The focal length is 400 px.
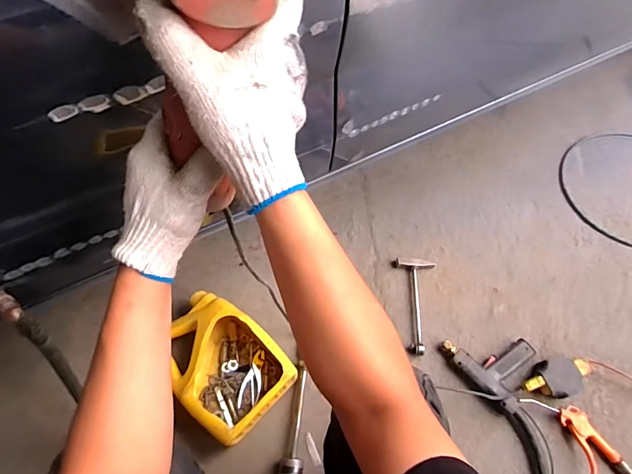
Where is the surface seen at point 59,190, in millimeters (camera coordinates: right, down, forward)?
(-274, -48, 438)

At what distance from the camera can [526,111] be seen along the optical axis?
125.3 cm

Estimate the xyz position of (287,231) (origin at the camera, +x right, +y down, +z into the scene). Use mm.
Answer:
(-20, -3, 283)

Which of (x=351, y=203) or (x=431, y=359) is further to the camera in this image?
(x=351, y=203)

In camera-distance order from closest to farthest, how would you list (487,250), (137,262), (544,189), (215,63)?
(215,63), (137,262), (487,250), (544,189)

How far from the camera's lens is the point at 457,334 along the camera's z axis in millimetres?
930

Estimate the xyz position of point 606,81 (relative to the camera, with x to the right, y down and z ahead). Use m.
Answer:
(0.961, -0.507, 1.309)

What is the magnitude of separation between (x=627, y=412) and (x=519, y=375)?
0.854 feet

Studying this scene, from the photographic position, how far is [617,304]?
97.1 cm

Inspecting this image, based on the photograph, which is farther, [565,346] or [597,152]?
[597,152]

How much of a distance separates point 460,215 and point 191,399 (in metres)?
0.806

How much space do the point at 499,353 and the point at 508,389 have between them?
80mm

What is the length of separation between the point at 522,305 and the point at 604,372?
22.4 centimetres

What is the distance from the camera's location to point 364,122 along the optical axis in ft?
1.877

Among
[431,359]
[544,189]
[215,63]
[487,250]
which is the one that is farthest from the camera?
[544,189]

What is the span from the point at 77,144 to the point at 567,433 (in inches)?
39.79

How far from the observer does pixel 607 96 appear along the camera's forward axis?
131.1 cm

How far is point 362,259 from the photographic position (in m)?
1.023

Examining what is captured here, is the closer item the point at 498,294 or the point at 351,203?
the point at 498,294

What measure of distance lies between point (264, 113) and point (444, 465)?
0.865 ft

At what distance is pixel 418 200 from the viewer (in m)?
1.082

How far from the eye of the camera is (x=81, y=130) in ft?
1.356

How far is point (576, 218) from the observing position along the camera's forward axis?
107.5cm
